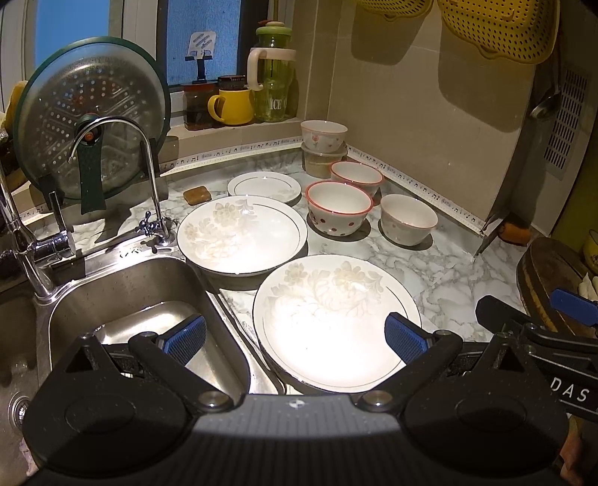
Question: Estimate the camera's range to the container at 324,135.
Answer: 59.2 centimeters

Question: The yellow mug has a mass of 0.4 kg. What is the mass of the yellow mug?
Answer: The yellow mug has a mass of 0.4 kg.

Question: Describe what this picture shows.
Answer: A black gripper with blue pads is held over white plates, with bowls and a metal sink close by.

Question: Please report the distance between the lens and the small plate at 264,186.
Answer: 60.9 centimeters

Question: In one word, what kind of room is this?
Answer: Kitchen

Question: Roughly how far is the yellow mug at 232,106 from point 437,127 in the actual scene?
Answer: 43.8 centimeters

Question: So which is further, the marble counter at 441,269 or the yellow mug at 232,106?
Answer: The yellow mug

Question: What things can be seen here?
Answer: Plates, bowls, sink, faucets, mug, jug, pan lid, yellow baskets, gripper

